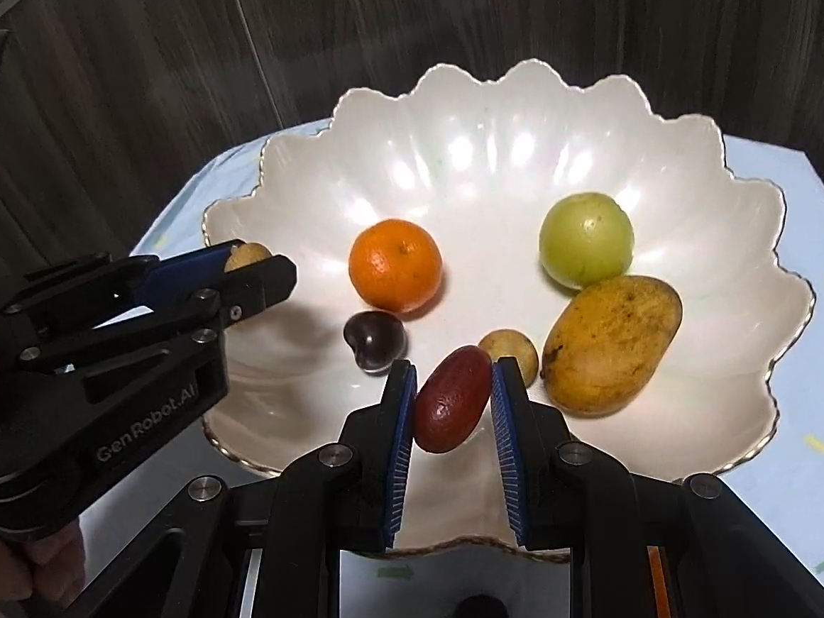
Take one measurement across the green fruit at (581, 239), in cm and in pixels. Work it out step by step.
Real size ≈ 4.7 cm
Edges: (539, 256), (630, 221)
Size in the image = √((630 − 539)² + (256 − 221)²) = 97 px
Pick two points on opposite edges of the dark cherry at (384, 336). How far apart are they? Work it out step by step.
Real size ≈ 2.6 cm
Edges: (353, 353), (404, 327)
Size in the image = √((404 − 353)² + (353 − 327)²) = 57 px
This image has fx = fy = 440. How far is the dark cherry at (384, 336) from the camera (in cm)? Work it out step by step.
Distance from the camera = focal length × real size / size in the image = 440 × 2.6 / 57 = 20.1 cm
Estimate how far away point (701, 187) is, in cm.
20.8
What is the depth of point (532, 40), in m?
0.466
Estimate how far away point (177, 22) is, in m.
0.316
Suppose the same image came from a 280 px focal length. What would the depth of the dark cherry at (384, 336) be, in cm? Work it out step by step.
Distance from the camera = focal length × real size / size in the image = 280 × 2.6 / 57 = 12.8 cm
